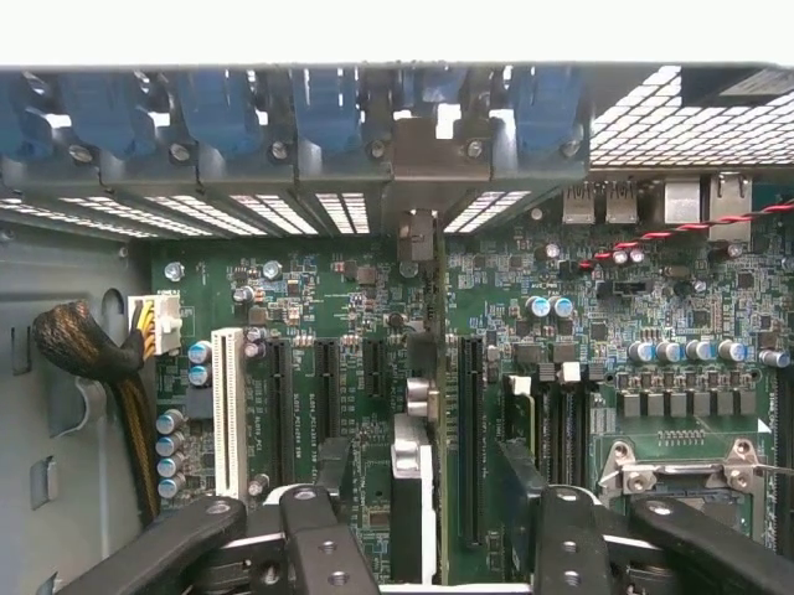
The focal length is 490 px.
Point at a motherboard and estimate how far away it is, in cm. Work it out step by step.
Position in the image: (629, 365)
Endpoints: (159, 408), (775, 379)
Apparent span = sqrt((775 - 159)^2 + (408 - 379)^2) = 617 px
Actual span ≈ 27.3 cm
Distance = focal length * actual span / apparent span = 490 * 27.3 / 617 = 21.7 cm
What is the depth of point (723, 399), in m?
0.209
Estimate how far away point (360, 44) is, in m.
0.061
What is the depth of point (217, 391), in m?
0.198
